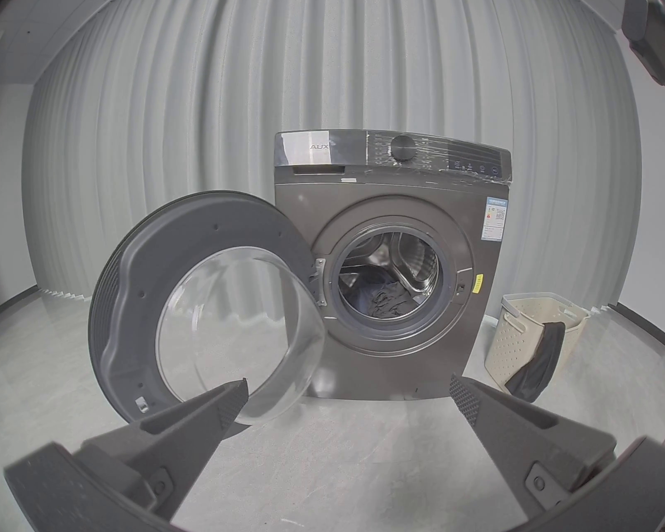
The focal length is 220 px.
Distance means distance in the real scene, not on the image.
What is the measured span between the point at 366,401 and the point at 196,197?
0.795 m

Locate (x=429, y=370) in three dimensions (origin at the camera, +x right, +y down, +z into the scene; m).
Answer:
(0.313, 0.340, 0.612)

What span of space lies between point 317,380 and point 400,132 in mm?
760

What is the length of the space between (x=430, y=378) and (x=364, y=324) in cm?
31.4

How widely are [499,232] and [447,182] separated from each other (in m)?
0.200

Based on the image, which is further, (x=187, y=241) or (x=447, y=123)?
(x=447, y=123)

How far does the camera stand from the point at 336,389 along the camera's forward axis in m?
0.673

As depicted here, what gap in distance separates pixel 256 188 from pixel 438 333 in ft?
3.279

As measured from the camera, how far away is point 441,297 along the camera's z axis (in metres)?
0.538

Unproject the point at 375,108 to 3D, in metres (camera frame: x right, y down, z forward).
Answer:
(0.192, -0.746, 0.861)

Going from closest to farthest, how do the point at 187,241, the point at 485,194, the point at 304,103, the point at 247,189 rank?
1. the point at 187,241
2. the point at 485,194
3. the point at 304,103
4. the point at 247,189

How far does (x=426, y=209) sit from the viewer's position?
477mm

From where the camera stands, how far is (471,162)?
417 millimetres

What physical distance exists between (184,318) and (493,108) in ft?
4.813

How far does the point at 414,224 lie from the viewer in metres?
0.494

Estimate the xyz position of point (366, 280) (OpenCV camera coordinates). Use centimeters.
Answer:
(13.6, 5.6, 85.0)

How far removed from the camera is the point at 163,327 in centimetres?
22.5

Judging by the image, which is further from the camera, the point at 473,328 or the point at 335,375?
the point at 335,375

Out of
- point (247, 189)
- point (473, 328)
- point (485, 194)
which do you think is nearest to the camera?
point (485, 194)

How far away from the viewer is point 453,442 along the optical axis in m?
0.492

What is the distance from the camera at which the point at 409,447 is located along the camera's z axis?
0.505 m

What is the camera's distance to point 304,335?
16.88 inches
